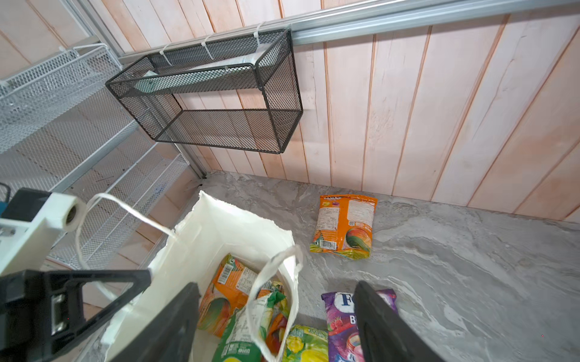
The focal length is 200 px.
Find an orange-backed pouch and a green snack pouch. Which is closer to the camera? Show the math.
Orange-backed pouch: at (343, 236), depth: about 44.2 cm
Green snack pouch: at (307, 342), depth: about 34.6 cm
Compare the depths: 34.6 < 44.2
Closer to the camera: green snack pouch
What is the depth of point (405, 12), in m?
0.25
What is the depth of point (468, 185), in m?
0.41
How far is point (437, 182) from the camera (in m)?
0.43
